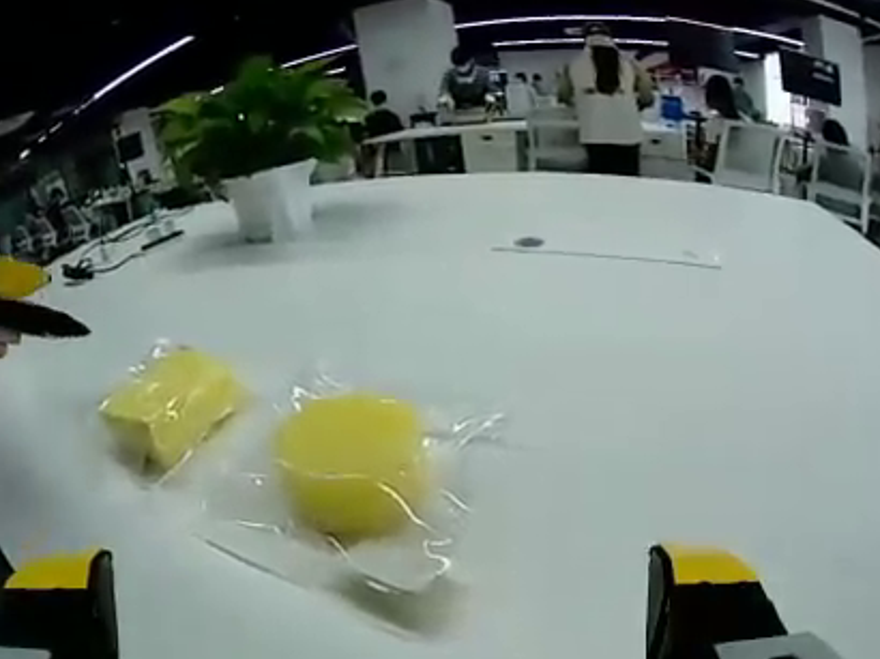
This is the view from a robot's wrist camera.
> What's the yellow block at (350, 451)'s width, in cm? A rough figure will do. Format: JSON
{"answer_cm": 7}
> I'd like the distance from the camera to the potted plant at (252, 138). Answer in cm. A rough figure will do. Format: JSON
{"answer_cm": 66}
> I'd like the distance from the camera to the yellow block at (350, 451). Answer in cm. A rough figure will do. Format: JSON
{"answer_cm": 21}
